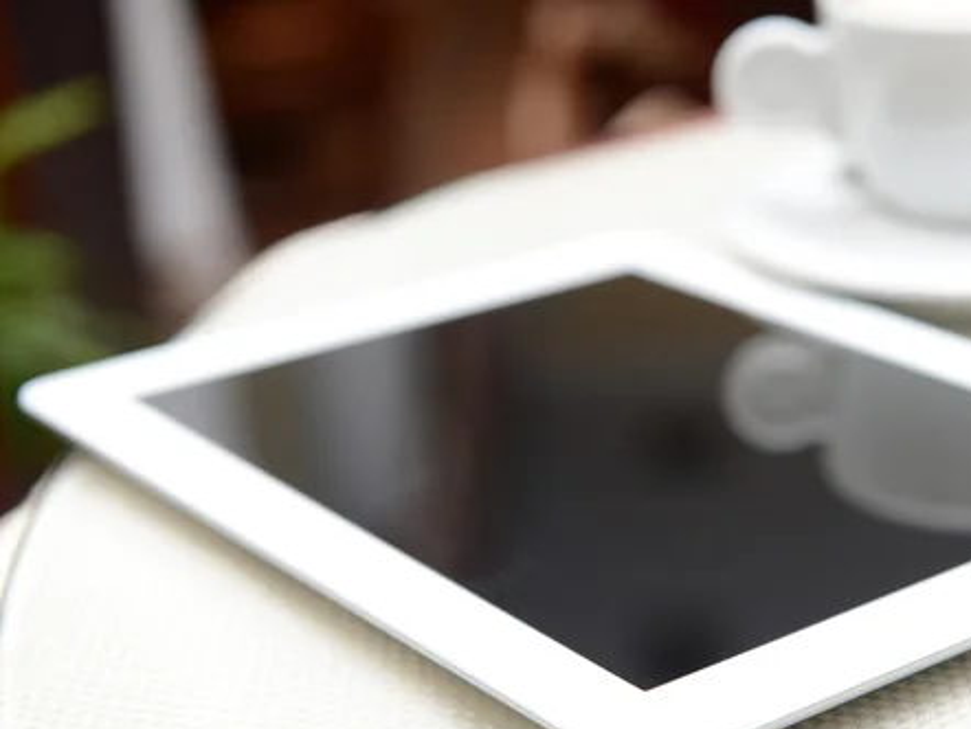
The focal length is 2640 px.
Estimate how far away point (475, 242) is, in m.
0.799
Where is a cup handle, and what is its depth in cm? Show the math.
Position in the image: (776, 75)
Opposite edges: (719, 53), (831, 93)
Size in pixels = √((831 − 719)² + (93 − 53)²) = 119 px
True size ≈ 3.5 cm
Depth = focal length × true size ÷ size in pixels = 2640 × 3.5 ÷ 119 = 77.6 cm
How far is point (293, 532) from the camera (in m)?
0.565
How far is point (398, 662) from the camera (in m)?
0.541
